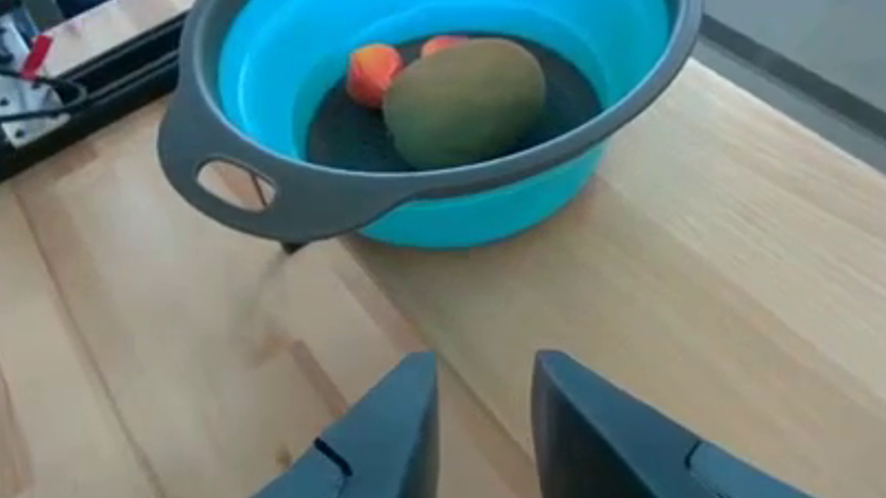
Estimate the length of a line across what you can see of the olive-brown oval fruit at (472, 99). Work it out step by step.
Real span ≈ 6.9 cm
Edges: (386, 128), (544, 75)
Span in the image = √((544 - 386)² + (128 - 75)²) = 167 px
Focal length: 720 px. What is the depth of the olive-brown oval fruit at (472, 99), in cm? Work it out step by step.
Distance = focal length × real span / span in the image = 720 × 6.9 / 167 = 29.7 cm
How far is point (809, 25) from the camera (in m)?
1.86
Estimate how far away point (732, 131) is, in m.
0.33
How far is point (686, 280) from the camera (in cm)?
28.3
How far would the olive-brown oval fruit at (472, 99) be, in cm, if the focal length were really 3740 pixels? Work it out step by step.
Distance = focal length × real span / span in the image = 3740 × 6.9 / 167 = 154.5 cm
